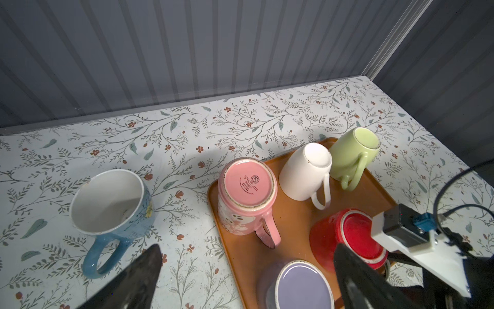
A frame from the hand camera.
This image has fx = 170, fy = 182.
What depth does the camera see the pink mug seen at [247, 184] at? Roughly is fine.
24 centimeters

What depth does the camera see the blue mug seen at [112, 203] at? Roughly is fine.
28 centimeters

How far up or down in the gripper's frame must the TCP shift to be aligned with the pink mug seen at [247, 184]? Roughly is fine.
down by 6 centimeters

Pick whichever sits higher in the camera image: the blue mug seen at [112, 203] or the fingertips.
the blue mug seen at [112, 203]

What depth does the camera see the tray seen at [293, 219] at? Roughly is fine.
34 centimeters

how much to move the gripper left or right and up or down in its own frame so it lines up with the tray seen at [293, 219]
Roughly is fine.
right by 9 centimeters, then down by 17 centimeters

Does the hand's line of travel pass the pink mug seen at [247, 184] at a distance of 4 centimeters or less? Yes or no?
no

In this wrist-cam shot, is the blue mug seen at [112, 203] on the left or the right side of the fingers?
left

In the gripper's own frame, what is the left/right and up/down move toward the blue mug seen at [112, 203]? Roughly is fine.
left by 22 centimeters, then down by 11 centimeters

